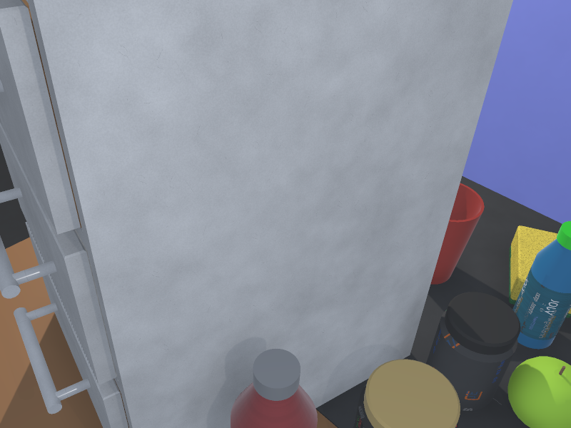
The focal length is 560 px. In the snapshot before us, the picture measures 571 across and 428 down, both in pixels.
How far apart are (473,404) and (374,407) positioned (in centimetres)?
17.2

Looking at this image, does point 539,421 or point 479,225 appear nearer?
point 539,421

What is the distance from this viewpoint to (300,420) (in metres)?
0.366

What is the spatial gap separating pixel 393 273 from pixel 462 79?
17.2 centimetres

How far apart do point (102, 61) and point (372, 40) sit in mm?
151

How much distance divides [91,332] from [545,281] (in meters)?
0.427

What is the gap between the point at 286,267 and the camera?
15.17 inches

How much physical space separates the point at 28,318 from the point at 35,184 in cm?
24.4

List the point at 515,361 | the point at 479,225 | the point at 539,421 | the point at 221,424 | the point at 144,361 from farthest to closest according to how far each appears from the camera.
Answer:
the point at 479,225, the point at 515,361, the point at 539,421, the point at 221,424, the point at 144,361

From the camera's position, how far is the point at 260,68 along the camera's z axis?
282mm

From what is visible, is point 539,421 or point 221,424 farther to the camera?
point 539,421

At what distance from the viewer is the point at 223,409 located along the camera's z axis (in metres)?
0.443

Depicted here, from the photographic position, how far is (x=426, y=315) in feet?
2.072

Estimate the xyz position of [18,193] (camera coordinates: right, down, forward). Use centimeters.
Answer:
(-20.8, -1.6, 43.7)

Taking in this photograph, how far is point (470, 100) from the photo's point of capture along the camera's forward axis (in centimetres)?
39.6

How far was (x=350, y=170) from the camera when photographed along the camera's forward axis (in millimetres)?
365

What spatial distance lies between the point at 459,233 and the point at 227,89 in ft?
1.328

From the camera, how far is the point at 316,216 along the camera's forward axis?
372mm

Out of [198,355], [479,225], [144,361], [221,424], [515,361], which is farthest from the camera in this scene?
[479,225]

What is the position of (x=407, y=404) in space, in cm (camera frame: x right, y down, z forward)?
(8.8, 13.7, 40.4)

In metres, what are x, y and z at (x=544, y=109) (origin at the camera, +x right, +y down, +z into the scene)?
(0.433, -0.175, 0.939)

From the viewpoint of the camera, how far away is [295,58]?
0.290 meters
